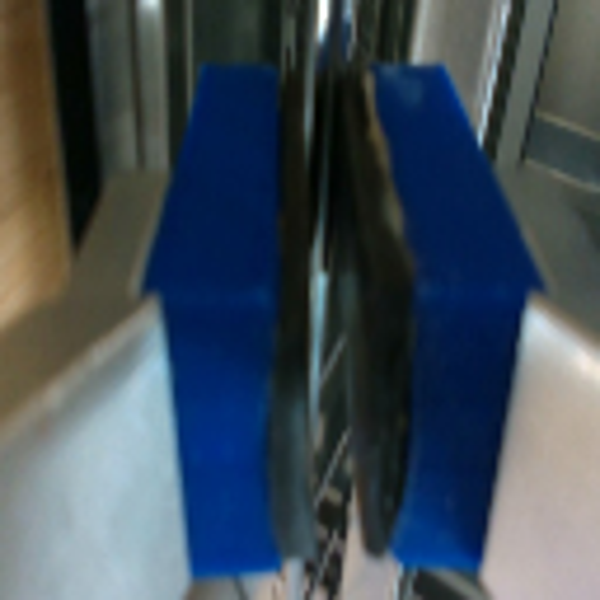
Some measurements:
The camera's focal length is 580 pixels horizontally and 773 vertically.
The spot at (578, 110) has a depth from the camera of 0.318m.
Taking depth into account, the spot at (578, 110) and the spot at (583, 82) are 0.011m apart.
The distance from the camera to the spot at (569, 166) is 0.318m.
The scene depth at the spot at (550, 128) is 0.321m.
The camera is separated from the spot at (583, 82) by 0.315m.
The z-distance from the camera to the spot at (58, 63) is 0.151m.
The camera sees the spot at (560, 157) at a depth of 0.320m.
